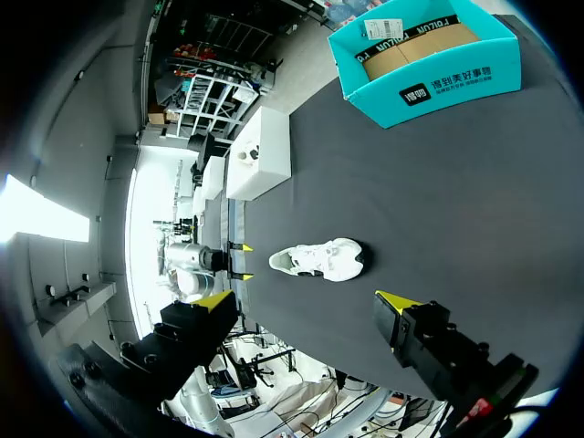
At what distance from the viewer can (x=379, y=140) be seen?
0.422m

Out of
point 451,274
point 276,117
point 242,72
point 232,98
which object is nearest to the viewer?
point 451,274

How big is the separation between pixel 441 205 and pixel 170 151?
5347mm

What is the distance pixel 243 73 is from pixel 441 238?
373.3cm

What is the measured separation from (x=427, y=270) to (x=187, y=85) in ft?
12.820

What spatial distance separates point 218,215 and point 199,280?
107.8 cm

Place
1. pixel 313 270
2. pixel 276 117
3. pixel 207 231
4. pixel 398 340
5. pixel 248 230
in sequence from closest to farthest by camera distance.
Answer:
1. pixel 398 340
2. pixel 313 270
3. pixel 276 117
4. pixel 248 230
5. pixel 207 231

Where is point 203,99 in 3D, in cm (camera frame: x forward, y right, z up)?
(266.6, -192.4, 237.3)

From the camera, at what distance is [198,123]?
149.80 inches

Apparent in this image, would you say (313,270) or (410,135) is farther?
(313,270)

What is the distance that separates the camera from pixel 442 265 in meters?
0.301

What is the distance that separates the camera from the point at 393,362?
1.135ft

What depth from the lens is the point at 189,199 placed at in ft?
11.067

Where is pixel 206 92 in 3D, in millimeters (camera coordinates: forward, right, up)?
(2519, -1798, 2396)

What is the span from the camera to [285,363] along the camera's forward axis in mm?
2066

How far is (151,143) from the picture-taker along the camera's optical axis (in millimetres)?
3389

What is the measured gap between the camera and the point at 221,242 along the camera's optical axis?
4.926ft

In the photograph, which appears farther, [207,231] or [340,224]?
[207,231]

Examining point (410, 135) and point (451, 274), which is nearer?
point (451, 274)

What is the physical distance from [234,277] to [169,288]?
3.838ft

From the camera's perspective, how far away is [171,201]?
3683 millimetres

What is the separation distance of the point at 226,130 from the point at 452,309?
512.0cm

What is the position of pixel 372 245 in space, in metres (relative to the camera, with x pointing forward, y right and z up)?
(0.436, 0.159, -0.051)
